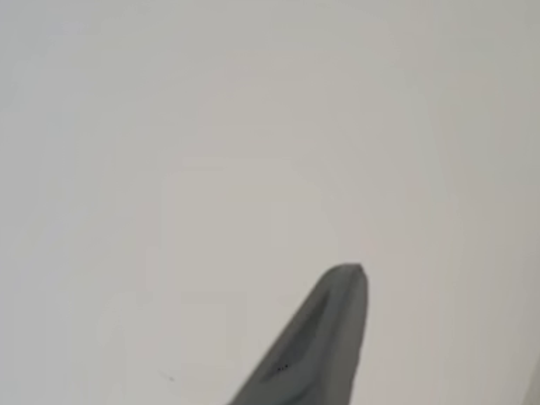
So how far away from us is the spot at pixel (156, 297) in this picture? Roughly 70.4 centimetres from the viewpoint.
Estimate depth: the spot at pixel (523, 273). It's 59.5 centimetres away.
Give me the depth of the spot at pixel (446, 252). Estimated at 60.6 centimetres.
